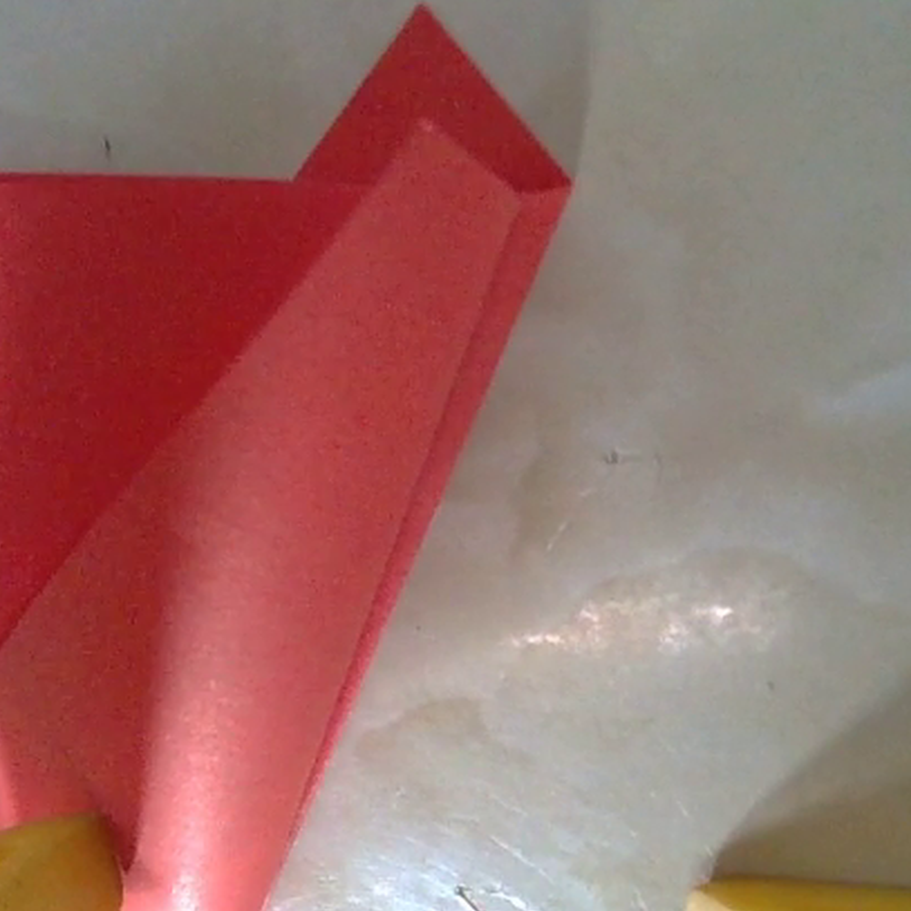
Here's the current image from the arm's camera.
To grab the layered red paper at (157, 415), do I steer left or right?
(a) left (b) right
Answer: a
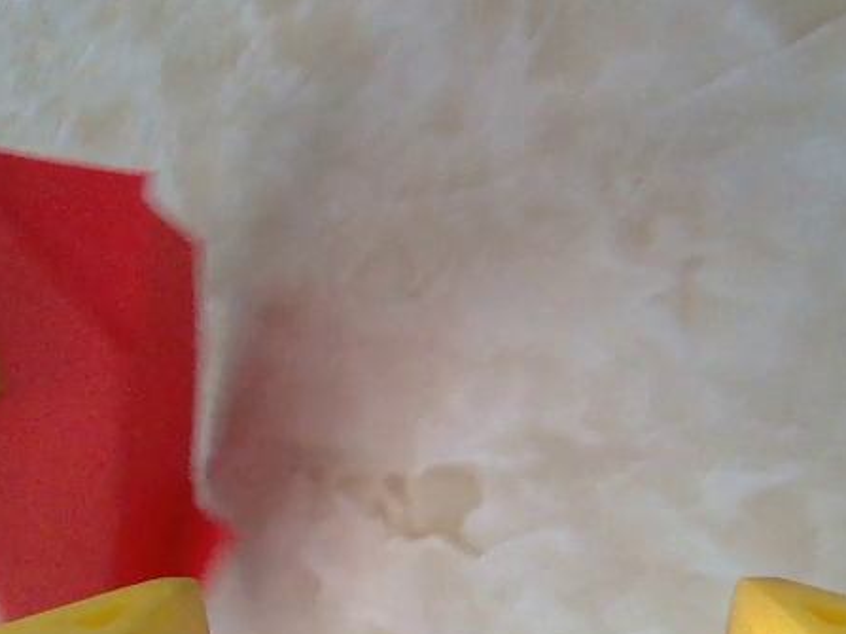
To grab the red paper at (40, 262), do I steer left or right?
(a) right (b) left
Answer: b
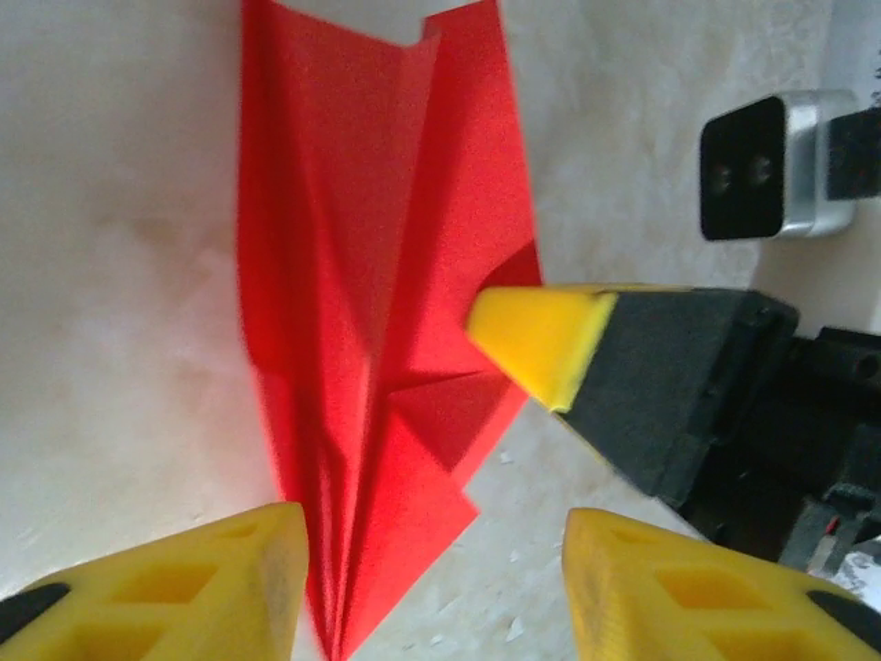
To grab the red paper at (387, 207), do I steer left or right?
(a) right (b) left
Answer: b
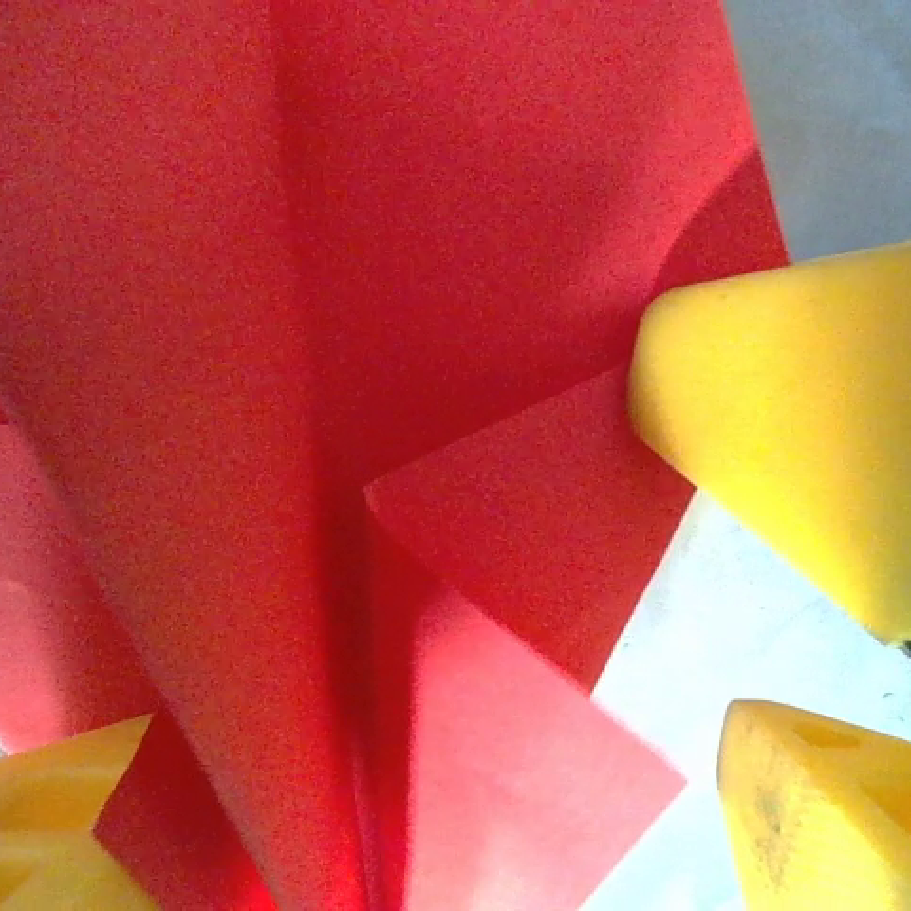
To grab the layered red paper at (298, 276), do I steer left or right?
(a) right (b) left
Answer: b
